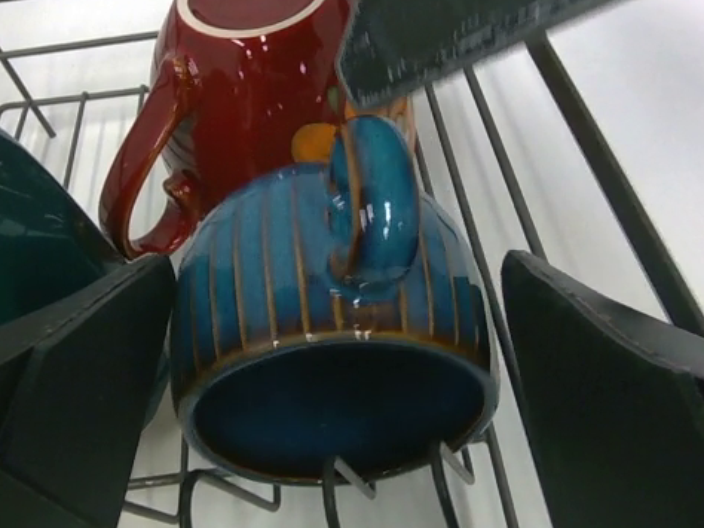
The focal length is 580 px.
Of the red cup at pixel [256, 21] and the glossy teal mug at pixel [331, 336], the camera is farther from the red cup.
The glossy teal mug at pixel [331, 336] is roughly 78 millimetres across.
